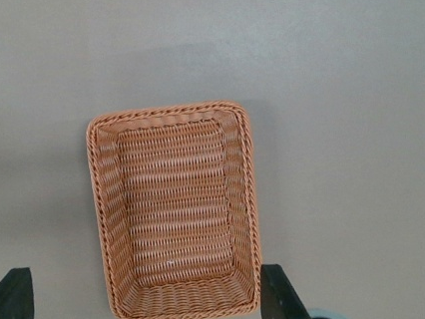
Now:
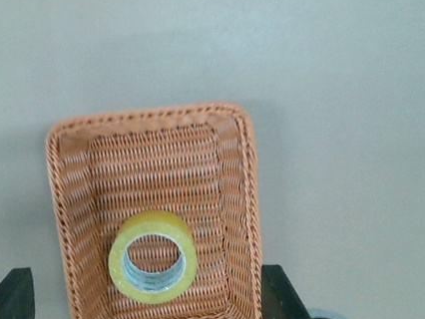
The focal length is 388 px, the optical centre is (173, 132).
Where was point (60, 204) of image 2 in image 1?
[97, 183]
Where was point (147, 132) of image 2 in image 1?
[165, 125]
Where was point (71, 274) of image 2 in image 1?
[105, 239]
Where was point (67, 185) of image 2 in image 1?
[102, 168]
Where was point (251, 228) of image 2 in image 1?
[250, 202]
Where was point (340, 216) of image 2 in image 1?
[325, 195]
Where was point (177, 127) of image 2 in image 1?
[189, 121]
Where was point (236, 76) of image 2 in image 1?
[237, 80]
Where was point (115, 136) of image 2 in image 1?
[139, 129]
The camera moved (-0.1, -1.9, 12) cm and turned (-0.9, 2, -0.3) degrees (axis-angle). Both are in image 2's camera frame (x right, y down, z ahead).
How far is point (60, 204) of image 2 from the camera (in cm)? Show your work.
Same point in image 1: (97, 183)
Lens distortion: small
With the camera's turn undone = (97, 183) rotated by (0.9, -2, 0.3) degrees = (83, 177)
Parallax in y = 177 - 204 = -27 px
Pixels from centre = 177 - 132 = 45 px
Depth = (focal length × move down - pixels from centre × move ahead) / parallax = (388 × (-1.9) - 45 × 12) / (-27) = (-737.2 - 540) / (-27) = -1277.2 / (-27) = 47.3 cm
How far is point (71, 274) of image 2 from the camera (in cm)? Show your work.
Same point in image 1: (105, 239)
Lens distortion: small
With the camera's turn undone = (105, 239) rotated by (0.9, -2, 0.3) degrees = (91, 233)
Parallax in y = 233 - 274 = -41 px
Pixels from centre = 233 - 132 = 101 px
Depth = (focal length × move down - pixels from centre × move ahead) / parallax = (388 × (-1.9) - 101 × 12) / (-41) = (-737.2 - 1212) / (-41) = -1949.2 / (-41) = 47.5 cm
